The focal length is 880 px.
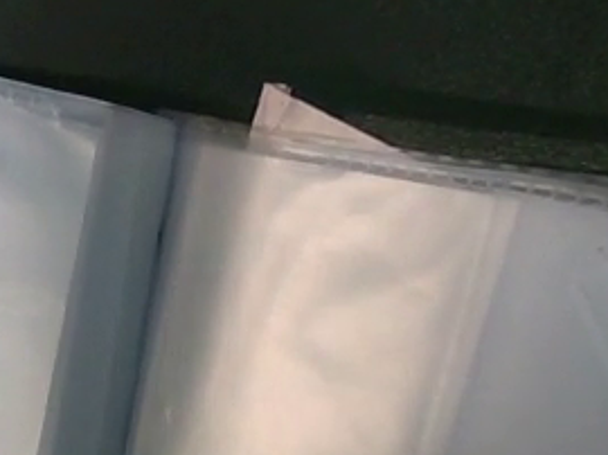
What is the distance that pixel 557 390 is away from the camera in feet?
0.275

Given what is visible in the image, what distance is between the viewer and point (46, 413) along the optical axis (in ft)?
0.309

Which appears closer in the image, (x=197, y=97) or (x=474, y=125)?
(x=474, y=125)

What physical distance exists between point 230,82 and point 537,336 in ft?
0.166

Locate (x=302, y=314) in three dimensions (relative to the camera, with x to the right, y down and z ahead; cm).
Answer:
(0.0, 0.9, 9.6)

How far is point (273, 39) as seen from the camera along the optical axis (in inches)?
4.39

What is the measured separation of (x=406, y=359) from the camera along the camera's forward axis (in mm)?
90

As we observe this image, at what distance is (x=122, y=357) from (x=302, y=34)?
1.72 inches

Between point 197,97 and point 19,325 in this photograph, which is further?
point 197,97

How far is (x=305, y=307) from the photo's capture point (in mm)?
96

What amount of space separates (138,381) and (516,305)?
0.144ft

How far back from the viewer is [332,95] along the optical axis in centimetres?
10.6

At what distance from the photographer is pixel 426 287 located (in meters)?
0.091

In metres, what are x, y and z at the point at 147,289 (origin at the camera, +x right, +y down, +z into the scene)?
(-0.018, 0.007, 0.103)

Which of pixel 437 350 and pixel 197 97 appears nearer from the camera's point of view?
pixel 437 350

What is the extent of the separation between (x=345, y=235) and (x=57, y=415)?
0.123 ft

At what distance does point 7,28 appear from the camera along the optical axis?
0.456 ft

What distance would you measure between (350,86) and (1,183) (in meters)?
0.041

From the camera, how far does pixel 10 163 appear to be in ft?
0.300

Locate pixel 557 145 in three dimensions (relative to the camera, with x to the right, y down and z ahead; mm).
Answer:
(24, -8, 91)
